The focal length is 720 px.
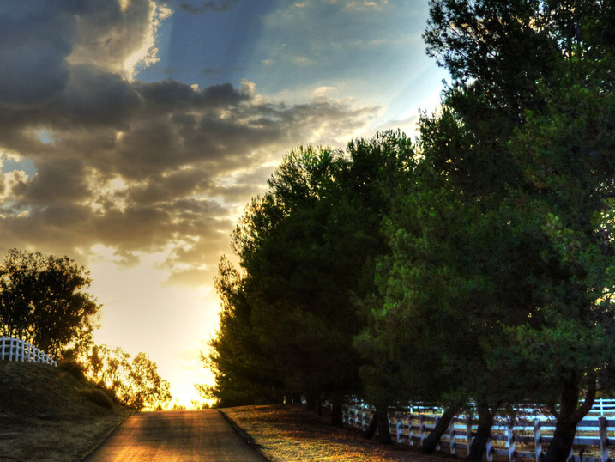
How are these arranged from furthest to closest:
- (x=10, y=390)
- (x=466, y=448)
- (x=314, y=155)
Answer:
(x=314, y=155), (x=10, y=390), (x=466, y=448)

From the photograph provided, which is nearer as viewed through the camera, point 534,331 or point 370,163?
point 534,331

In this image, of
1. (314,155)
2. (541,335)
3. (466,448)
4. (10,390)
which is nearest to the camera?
(541,335)

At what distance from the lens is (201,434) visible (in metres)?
26.2

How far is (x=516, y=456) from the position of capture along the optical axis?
67.6 feet

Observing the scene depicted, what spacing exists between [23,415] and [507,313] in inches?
780

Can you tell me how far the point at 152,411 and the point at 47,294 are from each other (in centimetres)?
2333

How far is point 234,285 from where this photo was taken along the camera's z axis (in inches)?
1914

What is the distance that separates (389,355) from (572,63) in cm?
1024

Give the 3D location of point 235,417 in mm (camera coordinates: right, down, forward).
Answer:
(-3526, 8876, 34866)

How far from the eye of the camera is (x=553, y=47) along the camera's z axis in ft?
50.3

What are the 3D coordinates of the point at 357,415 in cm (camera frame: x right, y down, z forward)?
(222, 858, 3492)

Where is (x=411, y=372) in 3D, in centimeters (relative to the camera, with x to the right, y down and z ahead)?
(248, 342, 1828)

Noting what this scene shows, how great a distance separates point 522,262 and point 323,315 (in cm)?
1524

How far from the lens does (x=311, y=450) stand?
2141 centimetres

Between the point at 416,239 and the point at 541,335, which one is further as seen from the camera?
the point at 416,239

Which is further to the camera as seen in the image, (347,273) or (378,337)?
(347,273)

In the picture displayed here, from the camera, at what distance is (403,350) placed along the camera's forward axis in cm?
1877

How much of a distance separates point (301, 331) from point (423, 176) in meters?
12.0

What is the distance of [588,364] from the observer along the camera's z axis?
12467 mm

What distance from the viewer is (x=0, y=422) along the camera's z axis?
79.9 ft

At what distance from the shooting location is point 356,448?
22.7 meters

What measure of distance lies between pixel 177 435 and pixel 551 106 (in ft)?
59.1
